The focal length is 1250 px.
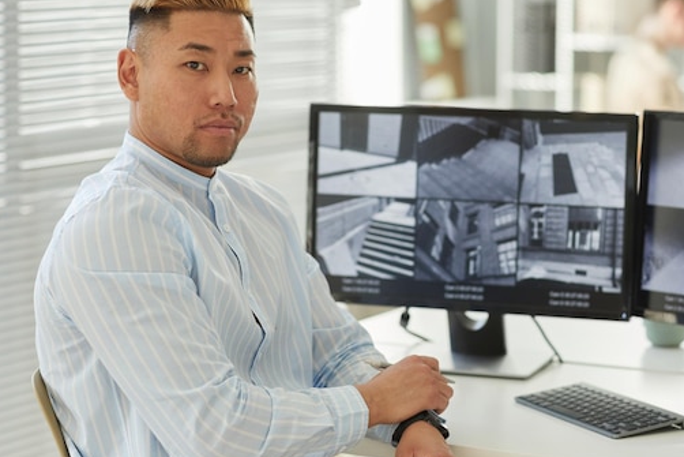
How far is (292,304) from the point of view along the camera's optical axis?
6.84ft

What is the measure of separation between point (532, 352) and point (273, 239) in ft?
2.16

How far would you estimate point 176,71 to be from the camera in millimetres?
1889

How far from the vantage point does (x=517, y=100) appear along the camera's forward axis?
20.6ft

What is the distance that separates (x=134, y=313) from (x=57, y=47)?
1.11 m

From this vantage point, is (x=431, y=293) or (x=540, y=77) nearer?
(x=431, y=293)

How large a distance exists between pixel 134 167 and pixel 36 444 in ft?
3.34

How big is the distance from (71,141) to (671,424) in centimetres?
141

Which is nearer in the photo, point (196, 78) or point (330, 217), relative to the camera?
point (196, 78)

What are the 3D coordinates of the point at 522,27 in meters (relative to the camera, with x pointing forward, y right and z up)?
(6.10, 0.88, 0.98)

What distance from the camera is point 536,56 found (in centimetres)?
612

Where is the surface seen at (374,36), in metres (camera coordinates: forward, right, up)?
(5.65, 0.14, 0.87)

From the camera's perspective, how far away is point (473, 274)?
7.79 ft

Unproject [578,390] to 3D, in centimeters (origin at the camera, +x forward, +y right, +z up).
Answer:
(219, 42, -29)

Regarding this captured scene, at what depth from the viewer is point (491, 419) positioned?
2.08 metres

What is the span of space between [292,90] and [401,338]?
1.08 m

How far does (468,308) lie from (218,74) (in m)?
0.74

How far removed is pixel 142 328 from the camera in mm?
1702

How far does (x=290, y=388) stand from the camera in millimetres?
2040

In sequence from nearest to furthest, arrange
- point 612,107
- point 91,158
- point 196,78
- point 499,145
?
point 196,78
point 499,145
point 91,158
point 612,107

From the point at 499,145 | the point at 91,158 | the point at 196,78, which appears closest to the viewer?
the point at 196,78

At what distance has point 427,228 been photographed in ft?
7.85

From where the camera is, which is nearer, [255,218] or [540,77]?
[255,218]
